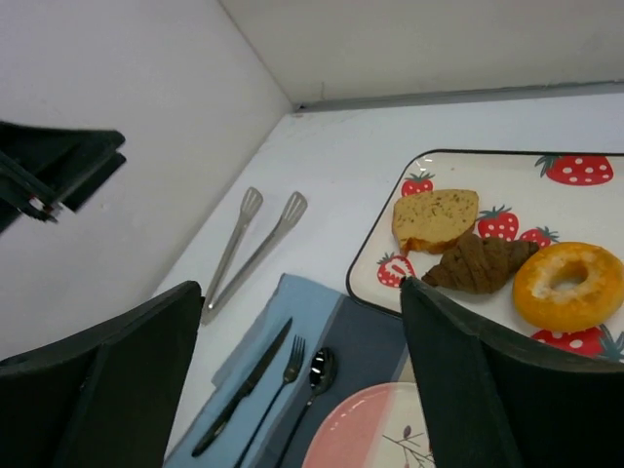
Prompt: Looking at this frame, how far are the fingertips from the pink-and-white plate near [375, 429]? No need to be exact.
Response: around 310 mm

Prompt: I need to know whether the donut near [551, 307] is less than 130 mm from the hand's fingertips. Yes or no?
Response: no

Prompt: In which direction and by how much should the end effector translate sideways to align with the strawberry tray near [547, 199]? No need to be exact.
Response: 282 mm right

